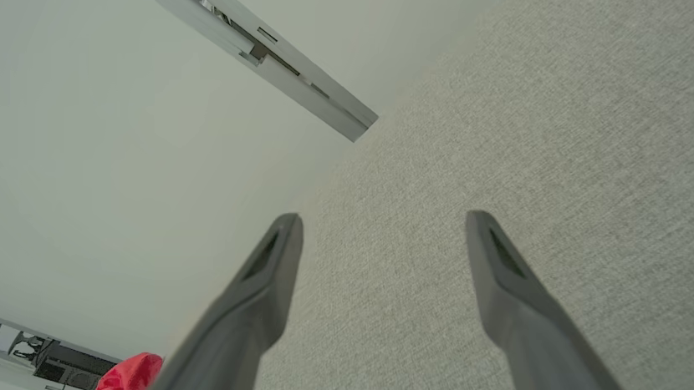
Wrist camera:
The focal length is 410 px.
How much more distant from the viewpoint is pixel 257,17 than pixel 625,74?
roughly 466 mm
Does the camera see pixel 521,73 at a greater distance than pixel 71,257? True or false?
false
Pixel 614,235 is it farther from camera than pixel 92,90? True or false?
false
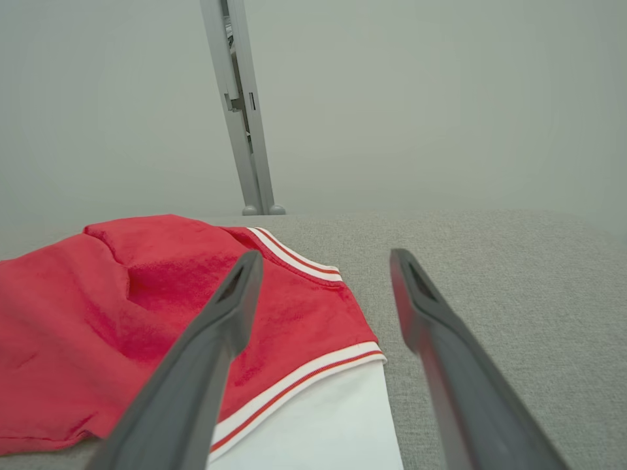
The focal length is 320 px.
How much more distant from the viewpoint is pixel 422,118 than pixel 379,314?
roughly 389 mm
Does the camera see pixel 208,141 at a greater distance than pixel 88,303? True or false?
true
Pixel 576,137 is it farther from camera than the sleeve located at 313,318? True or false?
true
